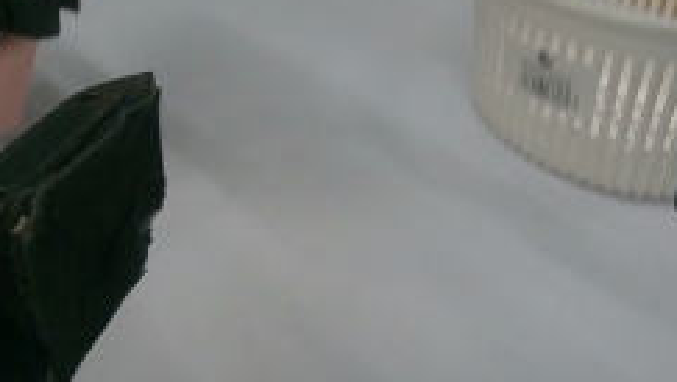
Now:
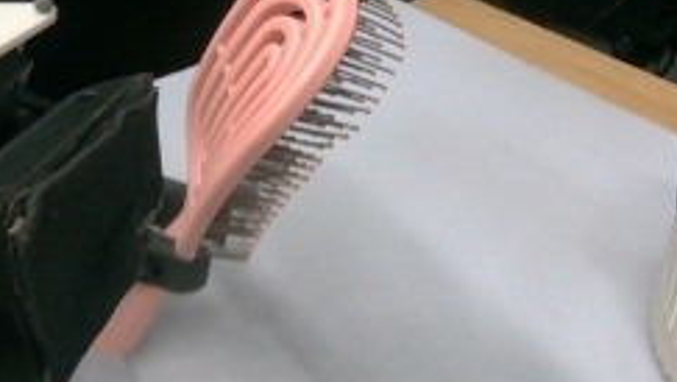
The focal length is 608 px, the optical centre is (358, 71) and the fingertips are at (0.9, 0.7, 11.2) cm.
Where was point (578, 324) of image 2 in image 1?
[415, 96]
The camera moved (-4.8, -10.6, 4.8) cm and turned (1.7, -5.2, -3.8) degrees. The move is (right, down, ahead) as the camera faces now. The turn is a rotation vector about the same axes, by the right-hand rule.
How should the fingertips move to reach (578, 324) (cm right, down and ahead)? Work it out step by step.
Same point in image 1: (415, 96)
Lens distortion: small
With the camera's turn undone = (415, 96) rotated by (-1.7, 5.2, 3.8) degrees = (469, 120)
Shift in y = 120 − 324 = -204 px
Pixels from centre = 120 − 71 = 49 px
Depth = (focal length × move down − pixels from centre × move ahead) / shift = (608 × (-10.6) − 49 × 4.8) / (-204) = (-6444.8 − 235.2) / (-204) = -6680 / (-204) = 32.7 cm
Right of the camera = (x − centre x) × depth / focal length = (578 − 358) × 32.7 / 608 = 11.8 cm
Down from the camera = (y − centre y) × depth / focal length = (324 − 71) × 32.7 / 608 = 13.6 cm
Offset = (right, down, depth) − fingertips = (11.8, 13.6, 32.7) − (0.9, 0.7, 11.2) = (10.9, 12.9, 21.5) cm
Would closing now pinch that exact spot? no
